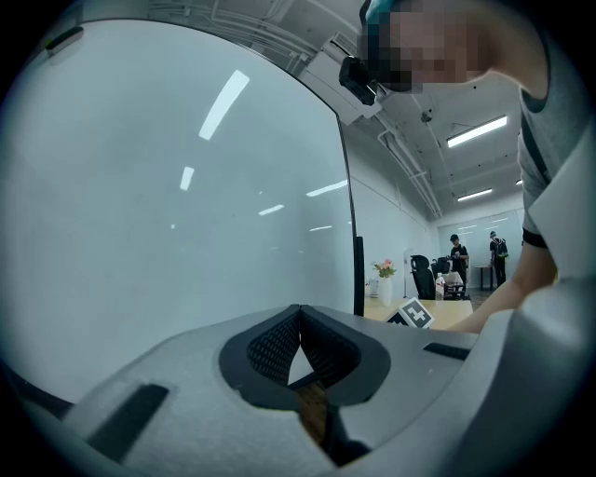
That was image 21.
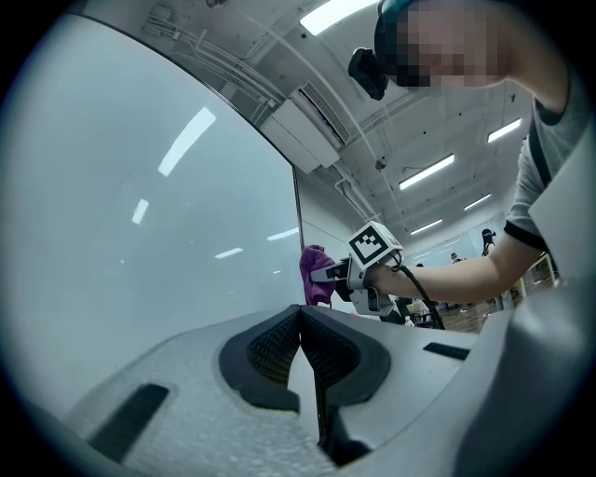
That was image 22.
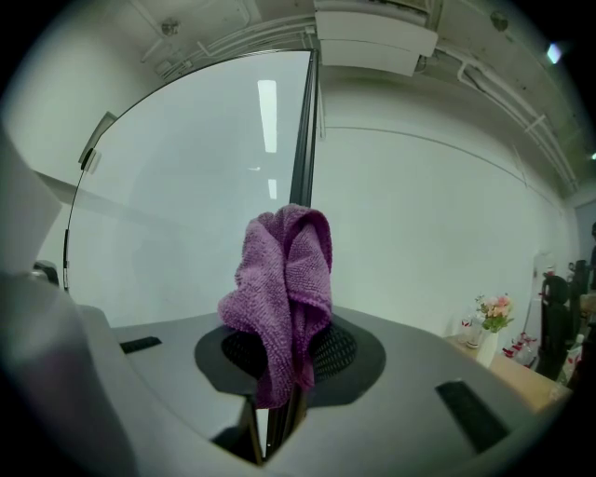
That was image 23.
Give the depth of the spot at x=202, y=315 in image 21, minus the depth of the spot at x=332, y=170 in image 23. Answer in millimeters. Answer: -686 millimeters.
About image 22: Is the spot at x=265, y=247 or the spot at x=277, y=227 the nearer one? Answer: The spot at x=265, y=247.
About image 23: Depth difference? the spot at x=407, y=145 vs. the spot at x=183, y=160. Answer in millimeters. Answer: 578 millimeters.
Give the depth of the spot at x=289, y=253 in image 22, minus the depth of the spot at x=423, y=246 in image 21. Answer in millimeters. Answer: -2786 millimeters.
